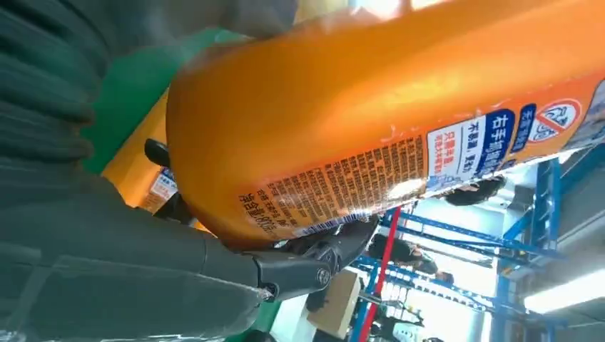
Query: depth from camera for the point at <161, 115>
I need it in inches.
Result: About 11.4in.
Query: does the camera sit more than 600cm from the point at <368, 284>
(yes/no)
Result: No
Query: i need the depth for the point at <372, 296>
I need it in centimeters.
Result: 229.3cm from the camera.
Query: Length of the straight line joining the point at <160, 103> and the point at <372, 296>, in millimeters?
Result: approx 2316mm
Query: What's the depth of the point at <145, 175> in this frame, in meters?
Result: 0.263m or so.
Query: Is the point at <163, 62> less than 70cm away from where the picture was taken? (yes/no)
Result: Yes
